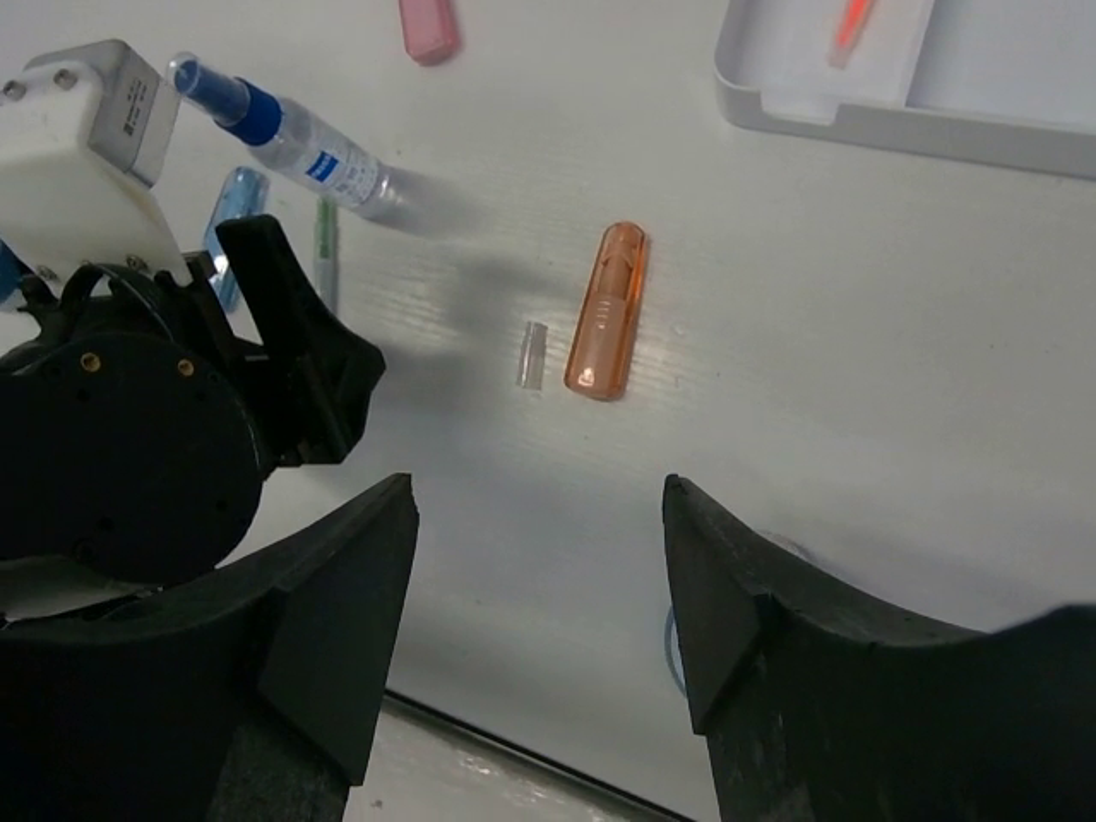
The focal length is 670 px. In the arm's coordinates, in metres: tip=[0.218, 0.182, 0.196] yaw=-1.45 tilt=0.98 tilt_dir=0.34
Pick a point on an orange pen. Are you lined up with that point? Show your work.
Orange pen: at (600, 360)
Going straight down, the gripper lands at: (668, 472)
Error right in the picture ≈ -0.029 m
Error up in the picture ≈ 0.052 m
Picture right, in the arm's axes = (cos(yaw), sin(yaw)) = (cos(-1.45), sin(-1.45)) = (0.121, -0.993)
Picture up, in the arm's axes = (-sin(yaw), cos(yaw)) = (0.993, 0.121)
Move = error right × picture right + error up × picture up = -0.029 × (0.121, -0.993) + 0.052 × (0.993, 0.121) = (0.048, 0.035) m
New position = tip + move = (0.218, 0.182) + (0.048, 0.035) = (0.266, 0.217) m
Length of the move = √(0.048² + 0.035²) = 0.059 m
Lined up (within 0.02 m)? 0.059 ≥ 0.02, so no
